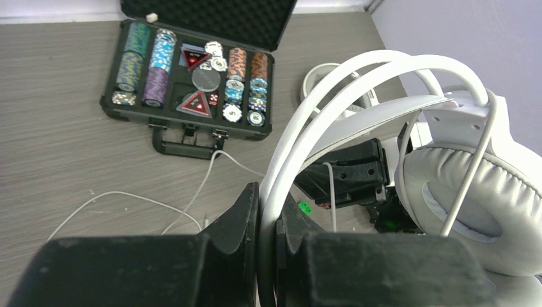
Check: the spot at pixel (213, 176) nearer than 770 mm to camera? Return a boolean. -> true
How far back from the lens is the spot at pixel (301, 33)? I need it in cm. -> It's about 77.8 cm away.
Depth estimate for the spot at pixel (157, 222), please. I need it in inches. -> Looks like 20.5 in.
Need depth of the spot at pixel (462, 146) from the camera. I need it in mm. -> Its depth is about 170 mm.
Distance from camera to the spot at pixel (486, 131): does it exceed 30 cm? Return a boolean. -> false
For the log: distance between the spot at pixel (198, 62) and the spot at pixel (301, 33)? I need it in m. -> About 0.344 m.
